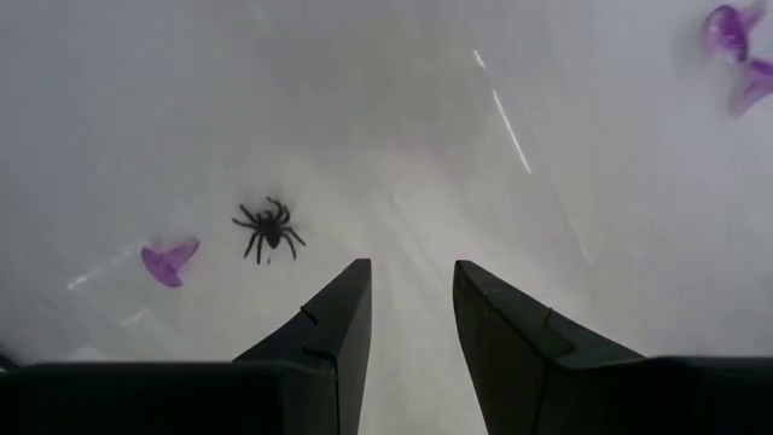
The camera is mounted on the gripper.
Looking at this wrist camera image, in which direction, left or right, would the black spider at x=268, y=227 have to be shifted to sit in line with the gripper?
Right.

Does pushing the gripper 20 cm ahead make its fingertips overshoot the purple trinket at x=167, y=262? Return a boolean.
True

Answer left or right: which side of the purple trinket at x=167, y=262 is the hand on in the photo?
Right.

